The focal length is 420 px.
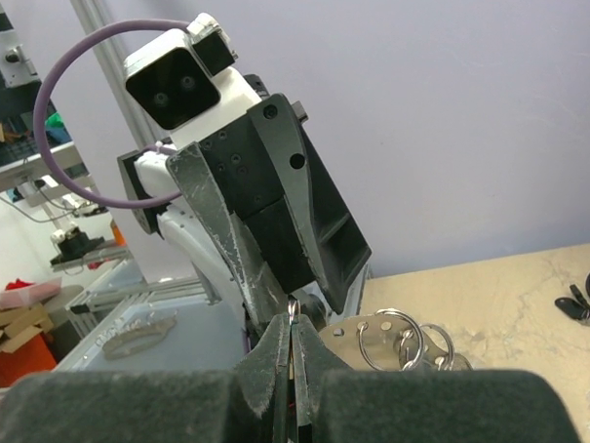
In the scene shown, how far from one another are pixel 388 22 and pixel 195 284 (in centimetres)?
67.7

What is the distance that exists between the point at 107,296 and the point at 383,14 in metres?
1.006

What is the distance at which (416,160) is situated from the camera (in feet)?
2.204

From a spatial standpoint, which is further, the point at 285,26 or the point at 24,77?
the point at 24,77

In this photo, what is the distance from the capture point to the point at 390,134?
66.6 centimetres

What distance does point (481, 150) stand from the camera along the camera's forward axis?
640 mm

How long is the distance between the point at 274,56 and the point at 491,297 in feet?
1.581

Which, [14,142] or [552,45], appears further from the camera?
[14,142]

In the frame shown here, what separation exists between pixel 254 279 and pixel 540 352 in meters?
0.430

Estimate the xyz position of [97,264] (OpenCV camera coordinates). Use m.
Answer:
(-0.735, 0.161, 1.566)

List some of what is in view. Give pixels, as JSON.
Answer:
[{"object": "keyring", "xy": [361, 327]}]

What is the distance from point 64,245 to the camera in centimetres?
157.5

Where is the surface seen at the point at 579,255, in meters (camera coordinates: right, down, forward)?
(0.413, 0.049, 0.606)

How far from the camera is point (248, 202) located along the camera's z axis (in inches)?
9.29

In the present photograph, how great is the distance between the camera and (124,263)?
1.384 m

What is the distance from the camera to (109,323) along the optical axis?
907mm

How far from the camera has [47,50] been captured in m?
0.921

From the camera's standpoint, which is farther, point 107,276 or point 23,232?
point 23,232
